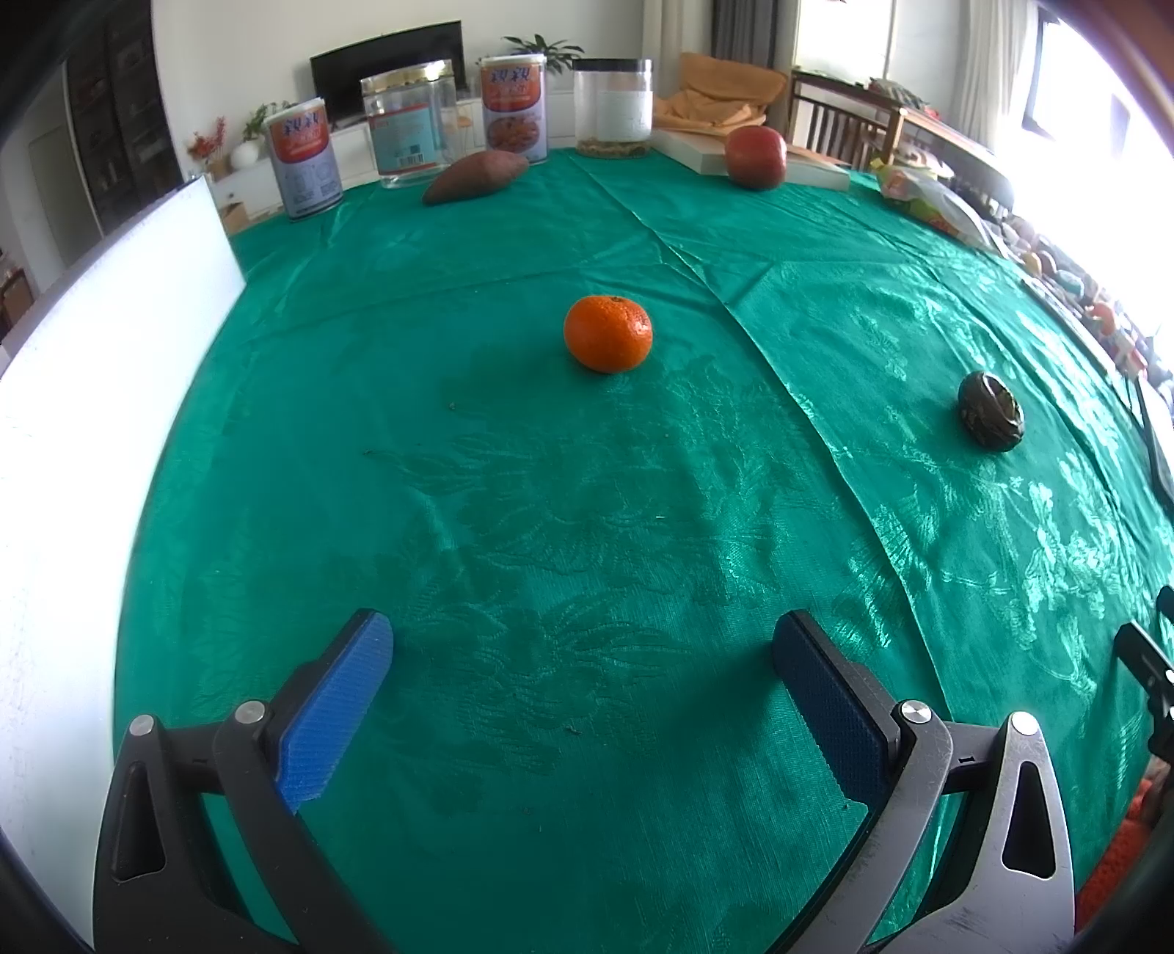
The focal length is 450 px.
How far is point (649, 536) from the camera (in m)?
0.130
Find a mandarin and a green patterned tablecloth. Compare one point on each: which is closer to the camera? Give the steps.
Mandarin: at (607, 332), depth ≈ 15.5 cm
Green patterned tablecloth: at (588, 514), depth ≈ 13.5 cm
Depths: 13.5 < 15.5
Answer: green patterned tablecloth
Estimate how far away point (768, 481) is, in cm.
14.1
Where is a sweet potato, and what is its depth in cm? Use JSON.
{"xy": [475, 178], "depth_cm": 28.8}
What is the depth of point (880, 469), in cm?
14.4
